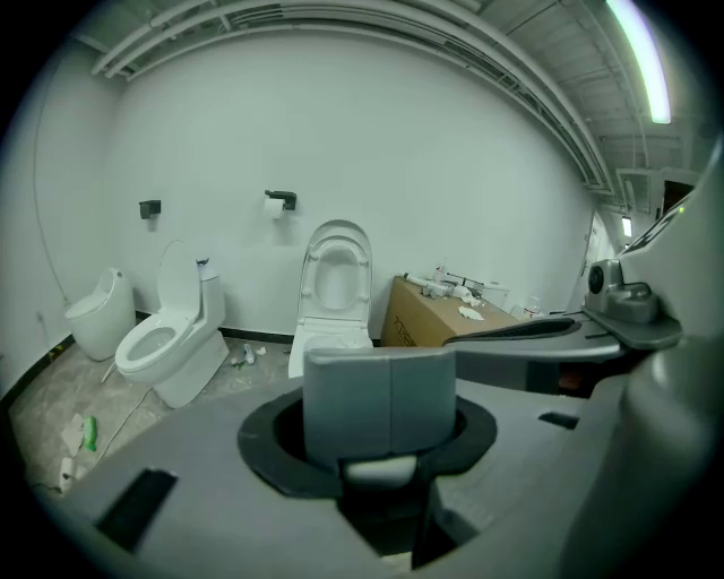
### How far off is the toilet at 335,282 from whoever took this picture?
0.920 m

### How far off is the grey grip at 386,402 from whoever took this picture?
0.061 m

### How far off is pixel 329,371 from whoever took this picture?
0.062 m

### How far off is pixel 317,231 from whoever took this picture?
0.824 m

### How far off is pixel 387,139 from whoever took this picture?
0.886 m

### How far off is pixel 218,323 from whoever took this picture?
0.895 m

